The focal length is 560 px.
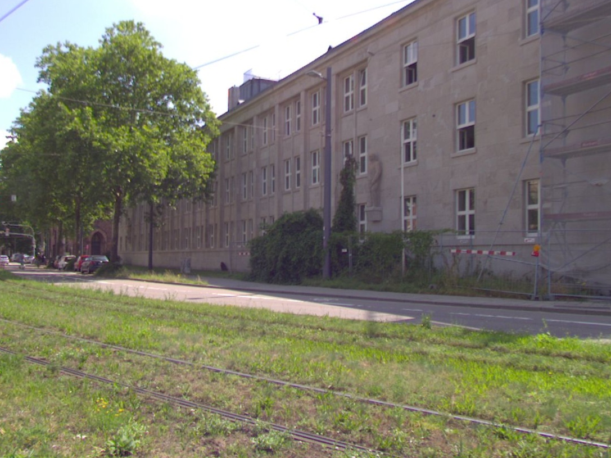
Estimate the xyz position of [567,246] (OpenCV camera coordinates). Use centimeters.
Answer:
(790, 54, 1842)

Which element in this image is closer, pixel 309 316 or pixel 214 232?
pixel 309 316

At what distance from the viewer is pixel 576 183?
64.8 feet

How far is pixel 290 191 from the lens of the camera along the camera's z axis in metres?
36.1

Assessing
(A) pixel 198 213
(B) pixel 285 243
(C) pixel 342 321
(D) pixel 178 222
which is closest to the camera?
(C) pixel 342 321

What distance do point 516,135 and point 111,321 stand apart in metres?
16.7

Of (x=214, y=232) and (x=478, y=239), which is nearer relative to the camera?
(x=478, y=239)

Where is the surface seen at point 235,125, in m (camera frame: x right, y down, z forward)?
(-5.46, -7.80, 43.16)

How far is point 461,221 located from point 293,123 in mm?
15147

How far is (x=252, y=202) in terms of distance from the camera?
1613 inches

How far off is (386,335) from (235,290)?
1315 centimetres

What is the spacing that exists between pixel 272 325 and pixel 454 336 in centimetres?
332

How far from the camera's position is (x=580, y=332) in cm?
1139

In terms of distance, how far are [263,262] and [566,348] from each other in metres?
18.8

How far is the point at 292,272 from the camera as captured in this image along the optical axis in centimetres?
2481

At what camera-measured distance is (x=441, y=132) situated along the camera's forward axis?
24.9 m

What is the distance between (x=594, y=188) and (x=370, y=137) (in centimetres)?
1183

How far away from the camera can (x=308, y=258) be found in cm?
2405

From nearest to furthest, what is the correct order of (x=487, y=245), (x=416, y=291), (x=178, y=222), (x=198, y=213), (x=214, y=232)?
(x=416, y=291) < (x=487, y=245) < (x=214, y=232) < (x=198, y=213) < (x=178, y=222)

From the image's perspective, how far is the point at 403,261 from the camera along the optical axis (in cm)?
2284

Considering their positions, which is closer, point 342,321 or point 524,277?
point 342,321

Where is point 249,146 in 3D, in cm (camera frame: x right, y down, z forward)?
(-428, -596, 4189)

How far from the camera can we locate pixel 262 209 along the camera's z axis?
130 ft
